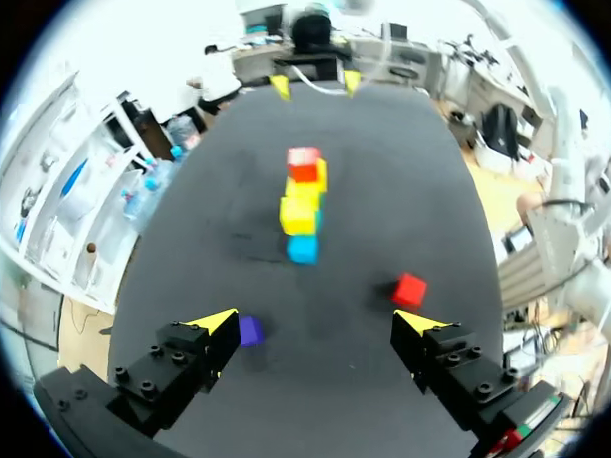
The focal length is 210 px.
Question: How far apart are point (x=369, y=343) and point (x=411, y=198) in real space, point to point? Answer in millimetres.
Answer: approx. 235 millimetres

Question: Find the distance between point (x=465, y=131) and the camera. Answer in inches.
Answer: approx. 51 inches

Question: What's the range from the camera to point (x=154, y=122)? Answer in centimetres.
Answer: approx. 133 centimetres

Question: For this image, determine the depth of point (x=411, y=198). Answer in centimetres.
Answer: approx. 32 centimetres

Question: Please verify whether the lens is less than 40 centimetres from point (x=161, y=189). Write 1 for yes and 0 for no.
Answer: 0

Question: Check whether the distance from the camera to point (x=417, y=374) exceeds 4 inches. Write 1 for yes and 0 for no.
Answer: 0

